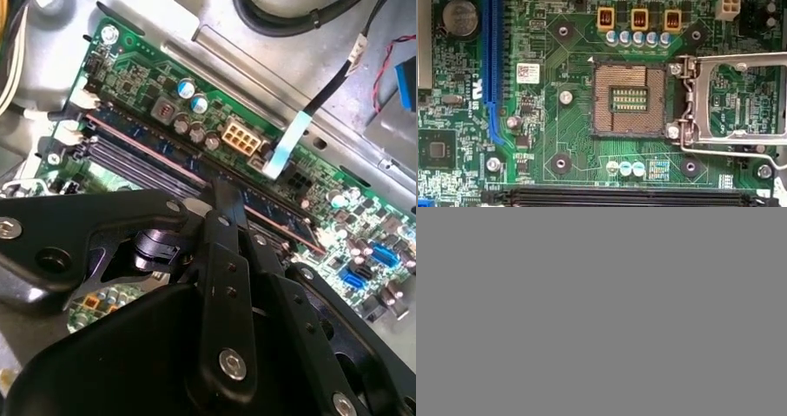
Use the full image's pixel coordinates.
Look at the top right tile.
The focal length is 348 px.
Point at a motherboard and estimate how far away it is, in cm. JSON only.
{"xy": [569, 106], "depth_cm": 19.8}
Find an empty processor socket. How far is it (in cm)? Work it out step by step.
Pixel: (630, 95)
Endpoints: (628, 137), (629, 64)
Span in pixels = sqrt((629 - 628)^2 + (137 - 64)^2) = 73 px
Actual span: about 4.1 cm
Depth = focal length * actual span / span in pixels = 348 * 4.1 / 73 = 19.5 cm
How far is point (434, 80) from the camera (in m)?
0.196
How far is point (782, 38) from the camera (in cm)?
19.5
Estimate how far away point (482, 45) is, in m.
0.190
